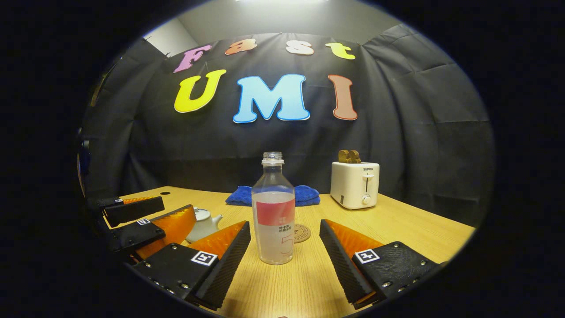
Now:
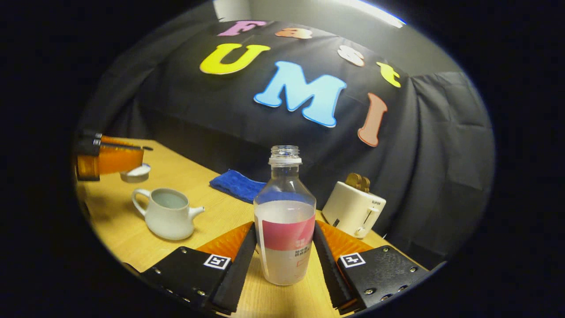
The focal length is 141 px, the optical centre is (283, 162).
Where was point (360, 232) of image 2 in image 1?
[367, 201]
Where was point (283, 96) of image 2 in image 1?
[256, 109]
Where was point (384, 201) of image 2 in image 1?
[377, 165]
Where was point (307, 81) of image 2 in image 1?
[270, 88]
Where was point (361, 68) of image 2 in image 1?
[312, 55]
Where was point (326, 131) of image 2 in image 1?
[304, 124]
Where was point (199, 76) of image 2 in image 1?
[178, 117]
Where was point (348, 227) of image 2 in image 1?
[353, 199]
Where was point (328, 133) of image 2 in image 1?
[307, 124]
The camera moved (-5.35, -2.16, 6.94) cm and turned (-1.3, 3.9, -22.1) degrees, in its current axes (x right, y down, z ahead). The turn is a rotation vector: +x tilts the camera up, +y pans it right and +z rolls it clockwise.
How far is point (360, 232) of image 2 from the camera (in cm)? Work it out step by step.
Same point in image 1: (367, 201)
Lens distortion: too large to triangulate
Depth by eye ≈ 32.7 cm
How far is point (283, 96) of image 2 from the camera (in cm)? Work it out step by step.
Same point in image 1: (256, 109)
Lens distortion: too large to triangulate
Depth by eye ≈ 53.4 cm
